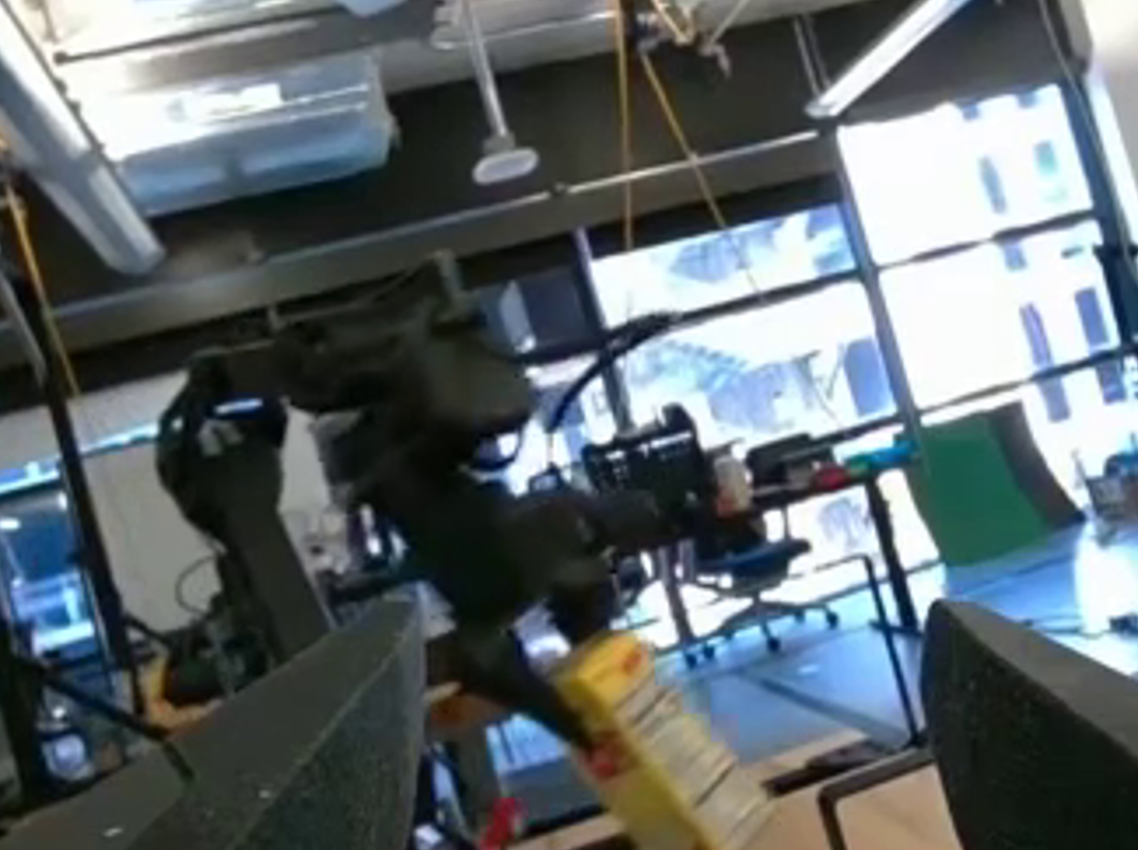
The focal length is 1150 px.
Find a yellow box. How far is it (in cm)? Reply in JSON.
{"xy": [653, 746], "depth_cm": 58.6}
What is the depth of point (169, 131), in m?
3.994
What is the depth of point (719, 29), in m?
4.794
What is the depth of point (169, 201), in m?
4.422
